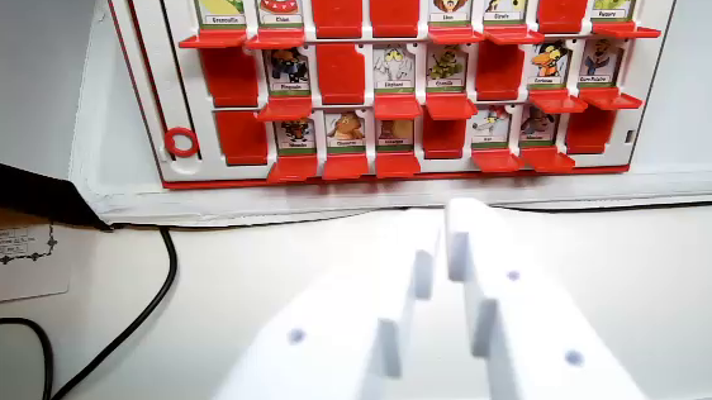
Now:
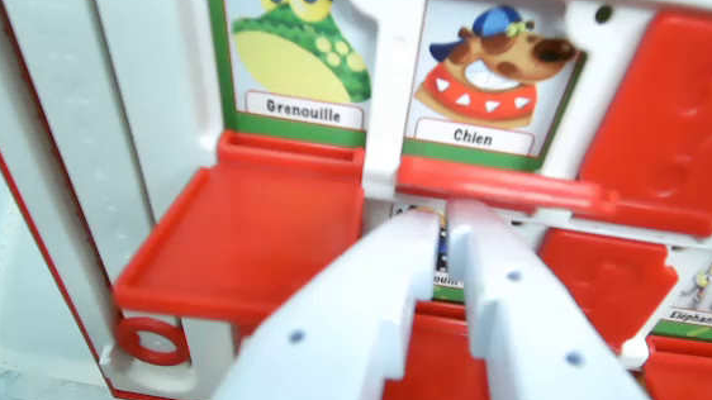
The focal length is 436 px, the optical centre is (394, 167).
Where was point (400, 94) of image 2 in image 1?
[252, 8]
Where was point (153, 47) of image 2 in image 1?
[177, 0]
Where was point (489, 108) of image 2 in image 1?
[283, 7]
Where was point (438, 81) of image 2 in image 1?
[265, 1]
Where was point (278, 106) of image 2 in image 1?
[216, 19]
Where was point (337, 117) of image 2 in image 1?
[236, 20]
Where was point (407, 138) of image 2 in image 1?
[260, 24]
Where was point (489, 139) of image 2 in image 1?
[287, 19]
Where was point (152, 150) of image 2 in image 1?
[178, 37]
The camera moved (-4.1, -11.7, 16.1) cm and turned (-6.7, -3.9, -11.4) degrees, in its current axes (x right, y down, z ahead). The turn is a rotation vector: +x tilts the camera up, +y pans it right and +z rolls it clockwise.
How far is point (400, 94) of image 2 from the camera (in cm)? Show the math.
Match in image 1: (252, 8)
Lens distortion: small
Corrected for the turn = (252, 8) rotated by (6.7, 3.9, 11.4) degrees = (318, -72)
Shift in y = -72 - 94 = -166 px
Pixels from centre = -72 - 167 = -239 px
Depth = (focal length * move down - pixels from centre * move ahead) / shift = (436 * (-11.7) - (-239) * 16.1) / (-166) = (-5101.2 - (-3847.9)) / (-166) = -1253.3 / (-166) = 7.5 cm
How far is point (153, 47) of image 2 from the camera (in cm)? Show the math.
Match in image 1: (177, 0)
Lens distortion: small
Corrected for the turn = (177, 0) rotated by (6.7, 3.9, 11.4) degrees = (244, -94)
Shift in y = -94 - 47 = -141 px
Pixels from centre = -94 - 167 = -261 px
Depth = (focal length * move down - pixels from centre * move ahead) / shift = (436 * (-11.7) - (-261) * 16.1) / (-141) = (-5101.2 - (-4202.1)) / (-141) = -899.1 / (-141) = 6.4 cm
